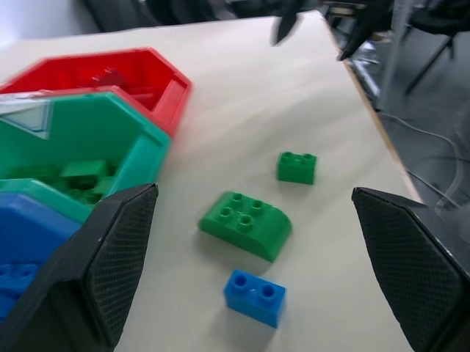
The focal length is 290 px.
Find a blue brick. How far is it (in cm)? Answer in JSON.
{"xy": [255, 295], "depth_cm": 15.5}
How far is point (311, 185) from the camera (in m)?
0.245
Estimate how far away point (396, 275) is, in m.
0.075
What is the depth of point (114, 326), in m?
0.067
